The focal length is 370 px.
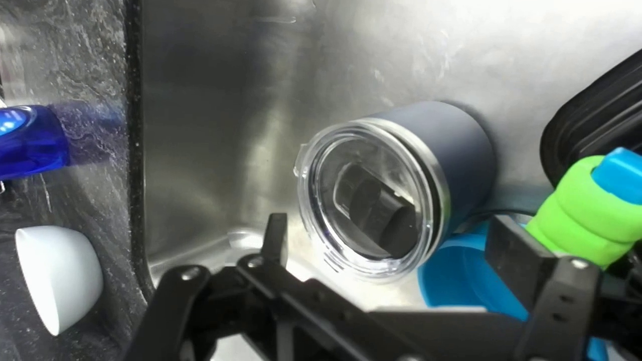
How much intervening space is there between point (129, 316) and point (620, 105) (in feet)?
1.467

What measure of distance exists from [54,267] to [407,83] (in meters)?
0.375

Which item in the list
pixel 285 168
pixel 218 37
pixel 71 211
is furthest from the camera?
pixel 71 211

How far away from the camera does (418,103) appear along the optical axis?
246 millimetres

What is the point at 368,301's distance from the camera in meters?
0.342

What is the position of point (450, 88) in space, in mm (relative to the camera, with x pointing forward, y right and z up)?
(251, 88, 64)

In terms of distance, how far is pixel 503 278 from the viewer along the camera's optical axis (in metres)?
0.147

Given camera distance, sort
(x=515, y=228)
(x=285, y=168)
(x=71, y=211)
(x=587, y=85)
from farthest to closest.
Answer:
(x=71, y=211)
(x=285, y=168)
(x=587, y=85)
(x=515, y=228)

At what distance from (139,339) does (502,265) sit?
131mm

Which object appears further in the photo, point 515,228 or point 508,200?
point 508,200

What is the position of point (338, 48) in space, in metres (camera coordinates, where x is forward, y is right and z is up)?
(0.298, 0.014, 0.108)

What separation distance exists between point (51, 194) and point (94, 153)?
190 mm

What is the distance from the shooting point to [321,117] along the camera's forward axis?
1.071 feet

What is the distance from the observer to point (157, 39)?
26.9cm

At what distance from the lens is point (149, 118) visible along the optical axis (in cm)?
29.2

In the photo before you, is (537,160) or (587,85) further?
(537,160)

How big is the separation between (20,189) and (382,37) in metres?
0.597

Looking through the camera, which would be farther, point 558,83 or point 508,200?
point 508,200

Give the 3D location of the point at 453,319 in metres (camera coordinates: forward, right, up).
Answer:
(0.093, 0.033, -0.035)

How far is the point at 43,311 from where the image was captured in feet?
1.332

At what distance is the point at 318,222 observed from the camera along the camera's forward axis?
0.214 m

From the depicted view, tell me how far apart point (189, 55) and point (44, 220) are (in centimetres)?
39.5

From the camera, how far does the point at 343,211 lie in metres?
0.207
